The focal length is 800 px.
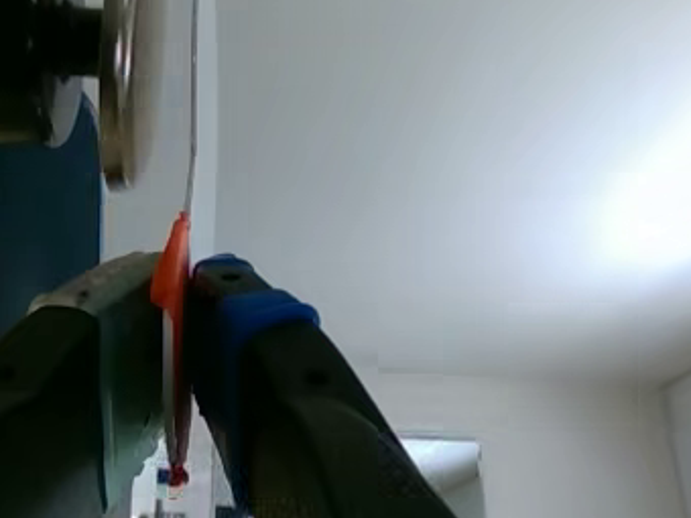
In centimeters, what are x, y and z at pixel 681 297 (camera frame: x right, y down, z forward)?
(87.2, 10.1, 217.0)

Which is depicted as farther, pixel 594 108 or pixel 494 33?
pixel 594 108

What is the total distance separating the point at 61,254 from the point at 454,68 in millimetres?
939

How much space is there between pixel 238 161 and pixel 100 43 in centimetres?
150.0

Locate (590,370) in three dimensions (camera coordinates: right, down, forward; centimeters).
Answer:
(78.1, 36.1, 265.1)

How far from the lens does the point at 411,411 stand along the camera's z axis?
263.1 centimetres

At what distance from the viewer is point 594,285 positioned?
2.10 m

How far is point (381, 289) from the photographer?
210.6 cm

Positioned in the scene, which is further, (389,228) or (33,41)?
(389,228)

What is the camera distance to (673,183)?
1693 mm

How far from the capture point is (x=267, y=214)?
5.815ft

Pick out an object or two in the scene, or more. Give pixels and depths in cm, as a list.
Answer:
- electroscope cap (131,35): 11.3 cm

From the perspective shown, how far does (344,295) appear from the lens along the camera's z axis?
214.4cm

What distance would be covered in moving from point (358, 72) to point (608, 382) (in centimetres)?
178.2

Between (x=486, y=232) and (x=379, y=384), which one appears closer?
(x=486, y=232)

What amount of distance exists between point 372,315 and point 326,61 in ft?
3.40

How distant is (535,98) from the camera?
4.747ft

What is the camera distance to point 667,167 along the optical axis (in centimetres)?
164.0
